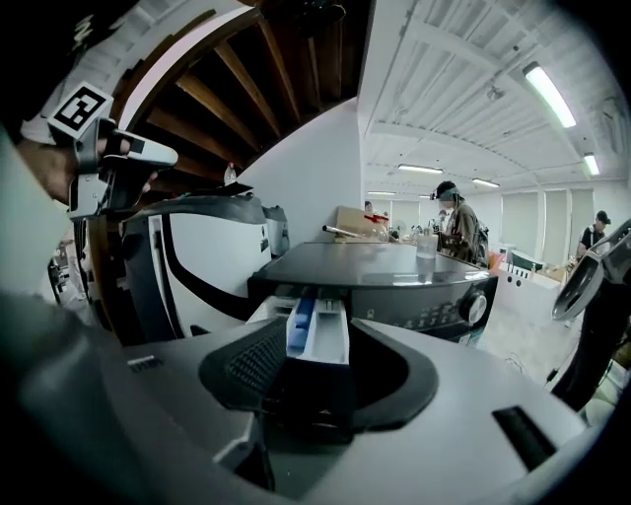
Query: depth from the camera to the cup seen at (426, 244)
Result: 41.2 cm
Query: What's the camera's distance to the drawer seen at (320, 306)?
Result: 27.1 cm
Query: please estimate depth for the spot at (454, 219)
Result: 103.9 cm
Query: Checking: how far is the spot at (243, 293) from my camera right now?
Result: 48.5 cm
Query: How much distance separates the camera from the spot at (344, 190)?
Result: 158.9 cm
